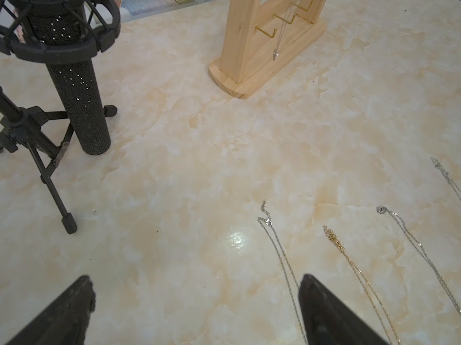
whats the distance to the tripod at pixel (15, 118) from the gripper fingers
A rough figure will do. 24 cm, roughly.
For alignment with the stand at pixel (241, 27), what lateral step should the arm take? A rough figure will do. That's 6 cm right.
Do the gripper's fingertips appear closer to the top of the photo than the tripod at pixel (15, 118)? No.
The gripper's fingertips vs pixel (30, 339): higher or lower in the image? The gripper's fingertips are higher in the image.
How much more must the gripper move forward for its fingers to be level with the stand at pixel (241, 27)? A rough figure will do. It's 26 cm.
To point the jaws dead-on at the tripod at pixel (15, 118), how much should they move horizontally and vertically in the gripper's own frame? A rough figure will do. Move 18 cm left and 2 cm up.
